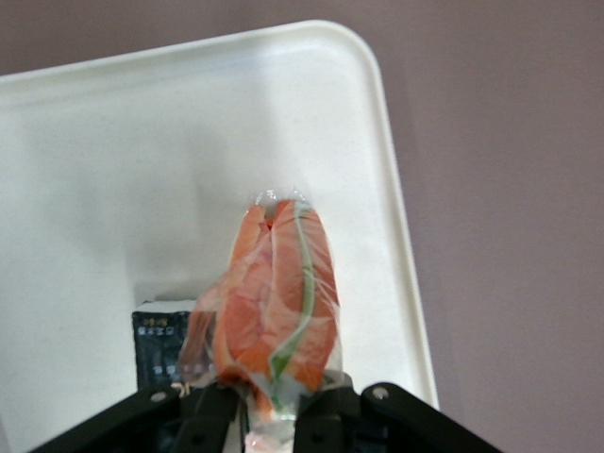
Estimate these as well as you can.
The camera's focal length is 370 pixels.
Camera distance of the cream tray at column 113, row 161?
about 0.201 metres
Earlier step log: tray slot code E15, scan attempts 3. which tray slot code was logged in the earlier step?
The logged tray slot code was E15.
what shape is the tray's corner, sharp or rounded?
The tray's corner is rounded.
What's the distance to the small black packet at column 159, row 348 from the camera position?
about 0.183 metres
How far does the camera sit from the spot at column 276, row 307?
about 0.128 metres
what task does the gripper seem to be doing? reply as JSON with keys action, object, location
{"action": "picking up or placing", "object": "orange item in clear plastic wrap", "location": "white tray"}
Pixel column 293, row 237 or pixel column 500, row 280, which one's closer?
pixel column 293, row 237
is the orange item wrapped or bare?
wrapped in clear plastic
